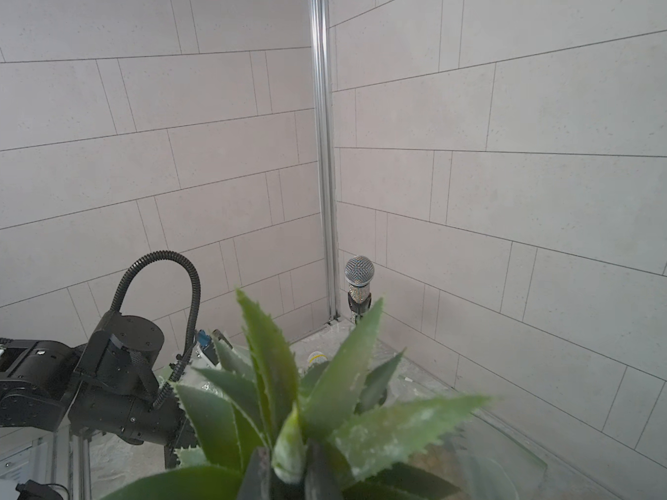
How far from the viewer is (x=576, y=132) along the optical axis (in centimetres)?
49.3

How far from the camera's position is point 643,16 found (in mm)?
423

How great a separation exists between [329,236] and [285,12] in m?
0.517

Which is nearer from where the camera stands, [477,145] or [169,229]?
[477,145]

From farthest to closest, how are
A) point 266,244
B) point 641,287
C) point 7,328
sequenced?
point 266,244
point 7,328
point 641,287

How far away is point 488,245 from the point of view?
0.627 m

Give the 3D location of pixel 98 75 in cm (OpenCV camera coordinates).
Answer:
(-43.2, -29.7, 56.5)

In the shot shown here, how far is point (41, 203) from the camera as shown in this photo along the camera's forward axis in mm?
548

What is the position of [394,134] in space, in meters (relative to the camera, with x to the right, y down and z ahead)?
(0.117, -0.218, 0.718)

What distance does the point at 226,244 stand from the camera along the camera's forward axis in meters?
0.799

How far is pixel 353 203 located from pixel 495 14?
446mm

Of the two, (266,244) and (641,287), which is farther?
(266,244)

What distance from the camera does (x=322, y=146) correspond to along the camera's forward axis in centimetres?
88.1

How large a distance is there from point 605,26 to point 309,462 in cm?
55.9

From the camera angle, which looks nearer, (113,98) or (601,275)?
(601,275)

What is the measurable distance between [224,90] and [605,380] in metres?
0.828

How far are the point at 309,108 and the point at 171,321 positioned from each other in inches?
23.67

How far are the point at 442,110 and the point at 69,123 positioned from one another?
0.670 m

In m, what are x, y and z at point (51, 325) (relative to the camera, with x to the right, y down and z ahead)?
(-0.582, 0.144, 0.598)

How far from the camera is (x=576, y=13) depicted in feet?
1.514

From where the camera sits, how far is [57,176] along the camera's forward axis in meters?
0.555

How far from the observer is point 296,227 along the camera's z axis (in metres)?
0.916

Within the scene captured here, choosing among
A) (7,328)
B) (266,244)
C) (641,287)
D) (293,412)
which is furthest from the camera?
(266,244)
